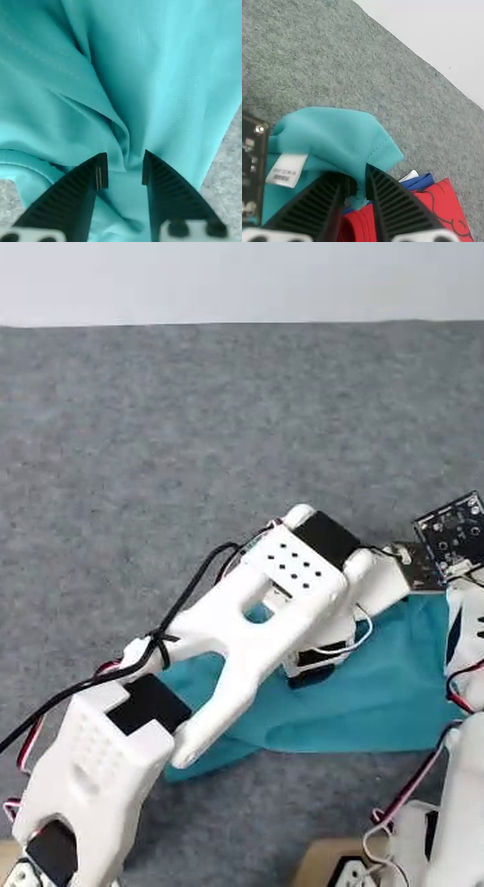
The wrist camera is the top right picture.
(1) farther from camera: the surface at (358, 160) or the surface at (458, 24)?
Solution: surface at (458, 24)
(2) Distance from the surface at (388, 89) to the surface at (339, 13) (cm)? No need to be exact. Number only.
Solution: 13
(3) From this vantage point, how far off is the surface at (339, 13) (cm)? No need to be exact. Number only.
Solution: 33
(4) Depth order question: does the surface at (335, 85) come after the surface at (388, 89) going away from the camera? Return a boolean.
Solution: false
